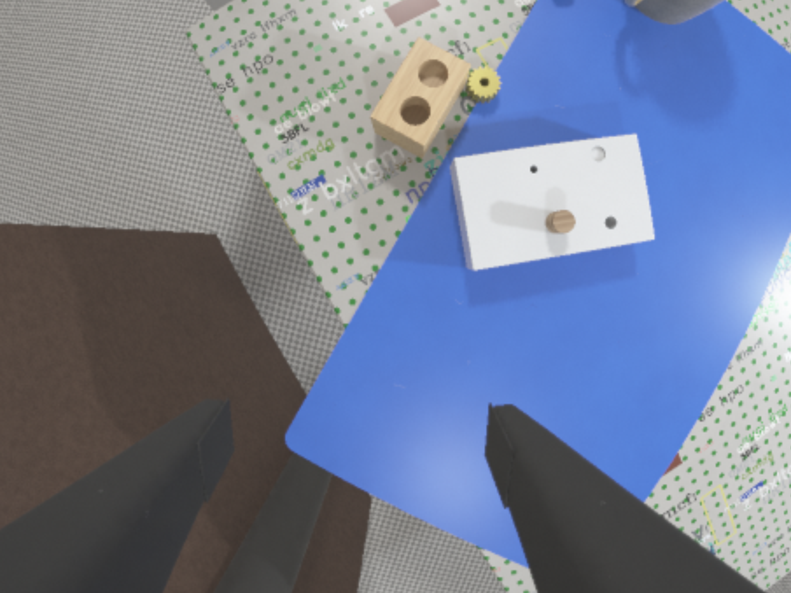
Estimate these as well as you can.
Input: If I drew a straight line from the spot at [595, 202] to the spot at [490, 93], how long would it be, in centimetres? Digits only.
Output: 11.1
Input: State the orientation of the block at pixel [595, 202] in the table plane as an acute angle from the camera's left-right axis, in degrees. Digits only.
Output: 10
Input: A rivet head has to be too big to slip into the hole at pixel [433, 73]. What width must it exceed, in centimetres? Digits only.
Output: 2.1
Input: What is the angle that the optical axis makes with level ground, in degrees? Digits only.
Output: 84
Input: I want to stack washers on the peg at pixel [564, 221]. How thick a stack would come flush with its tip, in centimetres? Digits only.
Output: 2.1
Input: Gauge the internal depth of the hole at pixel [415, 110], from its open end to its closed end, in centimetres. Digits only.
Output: 2.4
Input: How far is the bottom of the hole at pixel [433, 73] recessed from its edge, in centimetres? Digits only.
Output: 1.3
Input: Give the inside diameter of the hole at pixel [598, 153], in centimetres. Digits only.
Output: 1.1
